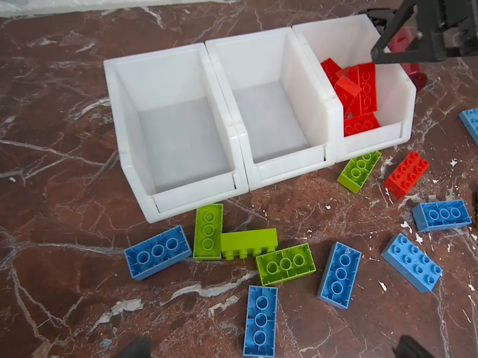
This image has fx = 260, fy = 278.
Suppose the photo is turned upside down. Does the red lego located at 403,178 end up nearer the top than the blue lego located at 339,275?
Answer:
no
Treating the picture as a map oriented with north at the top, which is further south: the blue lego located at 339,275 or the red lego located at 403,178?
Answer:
the blue lego
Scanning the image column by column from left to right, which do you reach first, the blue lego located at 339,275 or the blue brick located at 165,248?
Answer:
the blue brick
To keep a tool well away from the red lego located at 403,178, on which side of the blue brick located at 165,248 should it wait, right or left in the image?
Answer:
left
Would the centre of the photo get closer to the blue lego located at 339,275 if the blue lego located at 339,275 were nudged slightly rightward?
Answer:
no
